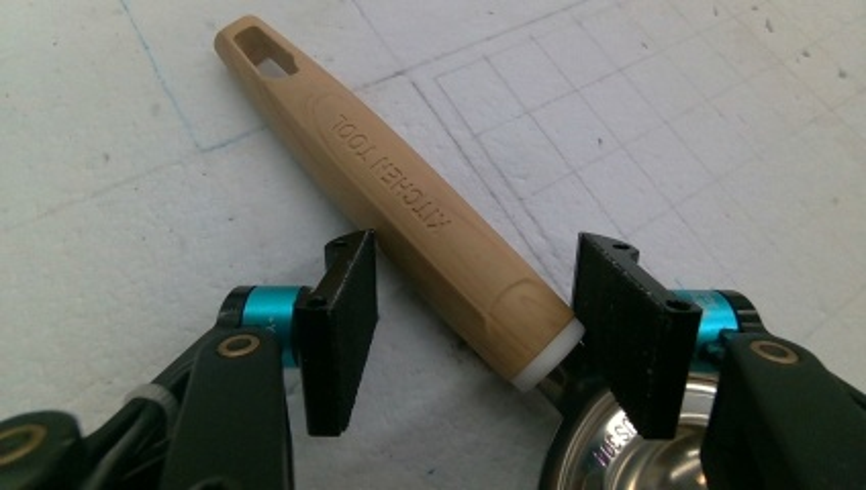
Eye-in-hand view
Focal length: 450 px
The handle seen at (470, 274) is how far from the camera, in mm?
96 mm

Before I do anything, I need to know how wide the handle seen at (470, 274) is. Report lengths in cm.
2.2 cm

